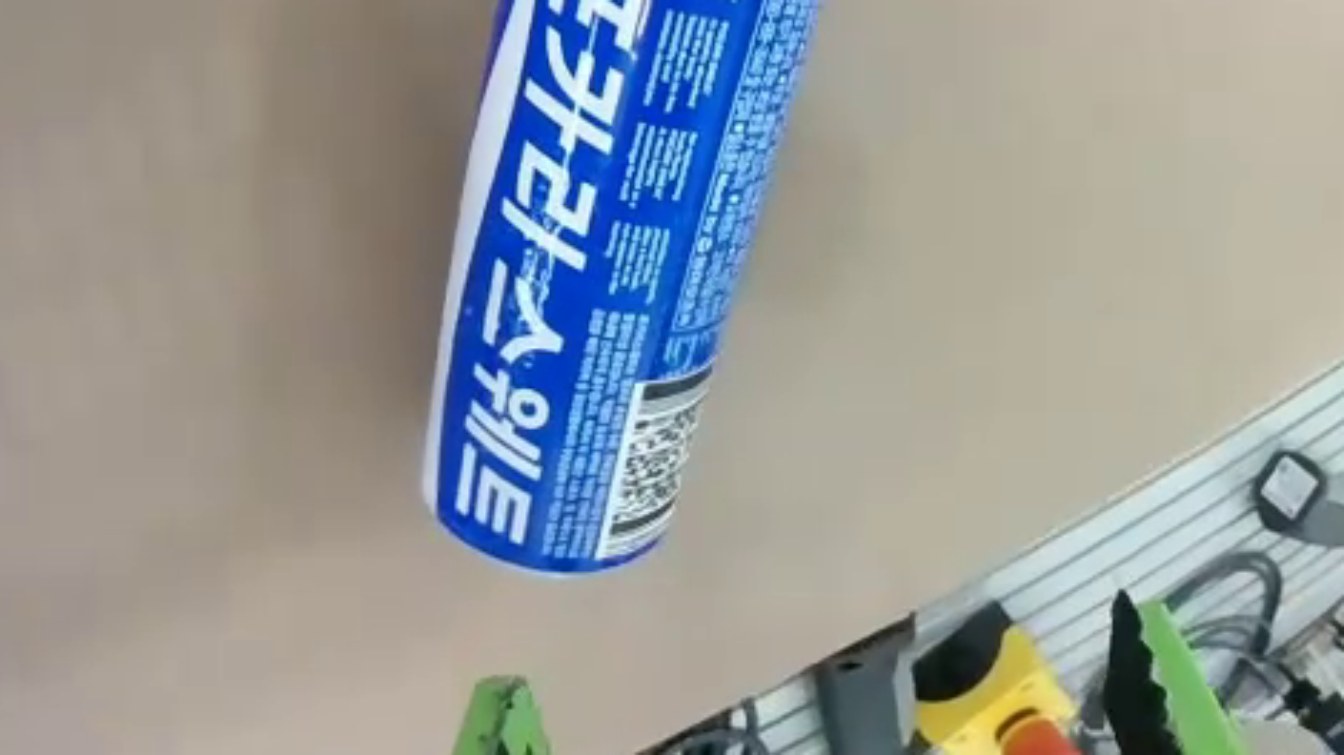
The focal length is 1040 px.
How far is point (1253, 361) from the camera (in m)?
0.34
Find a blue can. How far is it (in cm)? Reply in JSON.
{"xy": [633, 195], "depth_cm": 15.9}
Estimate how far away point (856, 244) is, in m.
0.24
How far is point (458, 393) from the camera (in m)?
0.18
